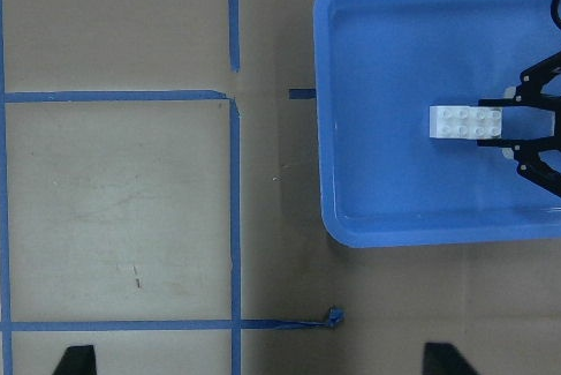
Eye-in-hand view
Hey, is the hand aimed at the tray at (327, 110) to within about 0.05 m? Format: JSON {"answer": false}
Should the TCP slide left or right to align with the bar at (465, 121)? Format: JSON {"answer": "right"}
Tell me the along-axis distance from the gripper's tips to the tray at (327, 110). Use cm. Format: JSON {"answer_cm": 36.8}
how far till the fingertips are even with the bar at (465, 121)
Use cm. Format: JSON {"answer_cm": 37.7}
